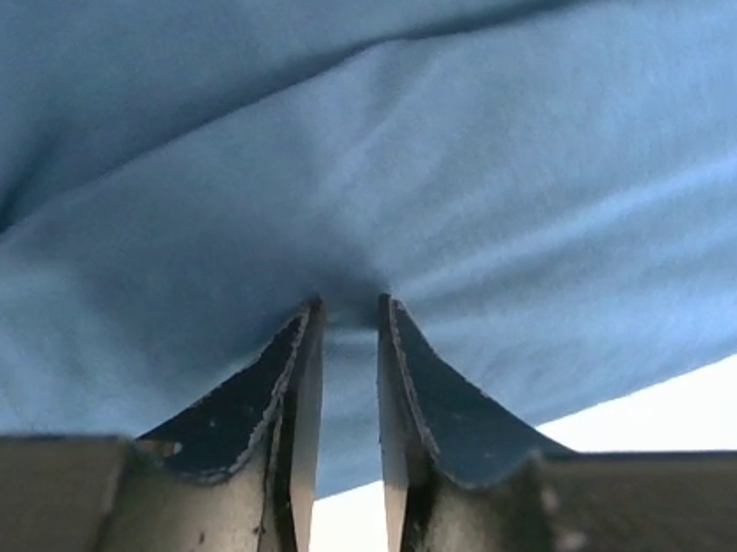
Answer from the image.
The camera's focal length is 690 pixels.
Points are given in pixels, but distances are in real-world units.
[request] Please compute the straight-line distance between the spot at pixel (81, 355) and the spot at pixel (215, 180).
[reply] roughly 4.8 centimetres
[request] how far between the spot at pixel (304, 284) and the spot at pixel (730, 216)
[reply] roughly 10.1 centimetres
[request] Which would the camera see as farther away: the spot at pixel (542, 270) or the spot at pixel (97, 498)?
[reply] the spot at pixel (542, 270)
[request] If you measured straight from the spot at pixel (97, 498) to the spot at pixel (542, 270) with a ruler, what would you get?
[reply] roughly 13.3 centimetres
[request] What is the depth value of the spot at pixel (215, 180)?
[reply] roughly 12.9 centimetres
[request] Depth of the spot at pixel (124, 29) from the viewer?
[reply] roughly 11.2 centimetres
[request] What's the camera depth reading for the spot at pixel (304, 284)?
[reply] roughly 14.6 centimetres
[request] How far into the scene is the spot at pixel (81, 355), counting from the camera?
[reply] roughly 14.2 centimetres
